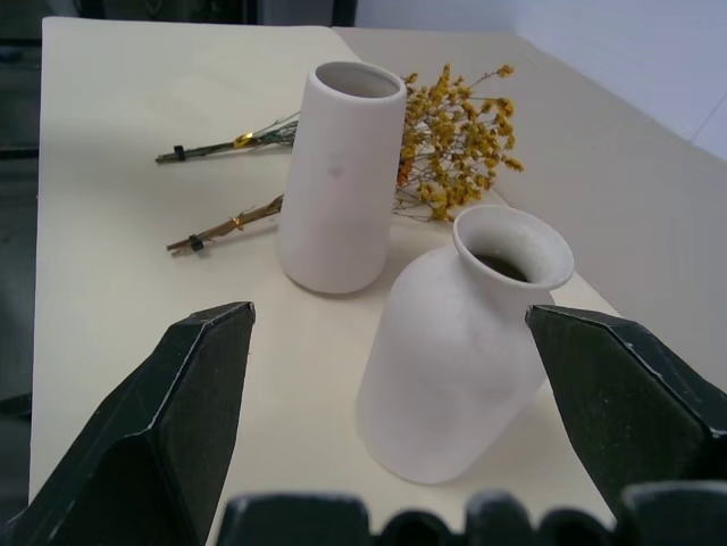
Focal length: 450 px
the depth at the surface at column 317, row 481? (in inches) approximately 9.1 in
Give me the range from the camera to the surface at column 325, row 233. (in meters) approximately 0.289 m
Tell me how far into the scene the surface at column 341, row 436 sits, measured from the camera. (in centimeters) approximately 25.3 cm
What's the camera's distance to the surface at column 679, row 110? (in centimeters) approximately 62.1 cm
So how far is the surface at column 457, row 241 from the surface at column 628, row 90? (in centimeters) approximately 67.7 cm
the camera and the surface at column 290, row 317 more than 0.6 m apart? no
